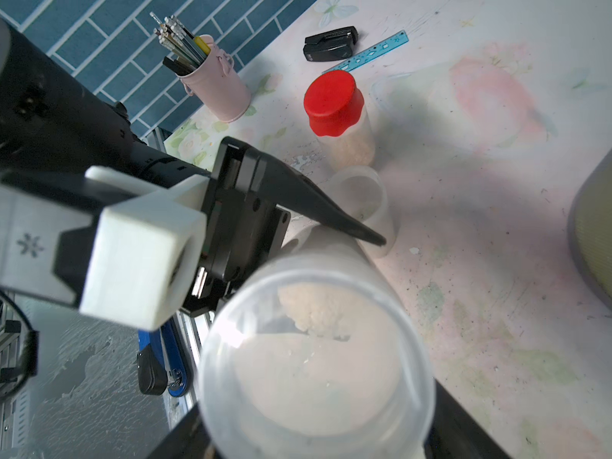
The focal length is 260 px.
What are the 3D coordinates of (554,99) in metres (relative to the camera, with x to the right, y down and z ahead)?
(0.324, -0.158, 0.327)

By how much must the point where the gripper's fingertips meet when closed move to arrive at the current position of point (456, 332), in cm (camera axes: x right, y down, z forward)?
(16.8, 5.7, 19.2)

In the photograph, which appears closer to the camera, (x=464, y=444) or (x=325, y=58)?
(x=464, y=444)

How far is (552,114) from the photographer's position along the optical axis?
32.2 cm

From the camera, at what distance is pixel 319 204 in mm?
135

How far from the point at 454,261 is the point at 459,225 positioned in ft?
0.14

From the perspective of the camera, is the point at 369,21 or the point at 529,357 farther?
the point at 369,21

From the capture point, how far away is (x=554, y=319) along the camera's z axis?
0.26 meters

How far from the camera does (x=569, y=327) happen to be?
0.25 metres

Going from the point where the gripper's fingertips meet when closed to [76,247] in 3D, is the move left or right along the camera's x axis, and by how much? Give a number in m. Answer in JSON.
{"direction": "left", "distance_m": 0.064}

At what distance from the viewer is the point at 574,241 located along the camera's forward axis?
0.854ft

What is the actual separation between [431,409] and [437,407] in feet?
0.04

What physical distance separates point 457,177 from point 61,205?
0.39 meters

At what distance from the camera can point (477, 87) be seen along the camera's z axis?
37.4 centimetres

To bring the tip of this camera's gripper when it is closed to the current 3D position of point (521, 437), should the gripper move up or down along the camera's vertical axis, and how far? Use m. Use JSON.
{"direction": "down", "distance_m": 0.136}

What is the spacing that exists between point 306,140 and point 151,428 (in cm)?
50.9

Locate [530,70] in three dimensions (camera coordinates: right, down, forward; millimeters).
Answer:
(314, -207, 352)

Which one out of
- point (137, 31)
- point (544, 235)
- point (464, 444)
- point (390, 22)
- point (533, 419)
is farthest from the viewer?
point (137, 31)

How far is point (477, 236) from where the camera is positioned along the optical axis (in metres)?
0.31

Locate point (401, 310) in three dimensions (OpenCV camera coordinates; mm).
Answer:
(25, 20, 66)

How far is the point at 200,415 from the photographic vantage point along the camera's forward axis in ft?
0.23

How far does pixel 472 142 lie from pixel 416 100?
0.364 feet

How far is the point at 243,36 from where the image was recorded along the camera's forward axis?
2.091 feet

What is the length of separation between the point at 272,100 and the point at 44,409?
0.73 m

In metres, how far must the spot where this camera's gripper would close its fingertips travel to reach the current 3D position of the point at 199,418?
0.04

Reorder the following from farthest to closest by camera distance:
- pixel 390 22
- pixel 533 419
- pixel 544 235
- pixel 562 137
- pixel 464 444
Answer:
1. pixel 390 22
2. pixel 562 137
3. pixel 544 235
4. pixel 533 419
5. pixel 464 444

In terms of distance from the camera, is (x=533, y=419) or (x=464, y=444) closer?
(x=464, y=444)
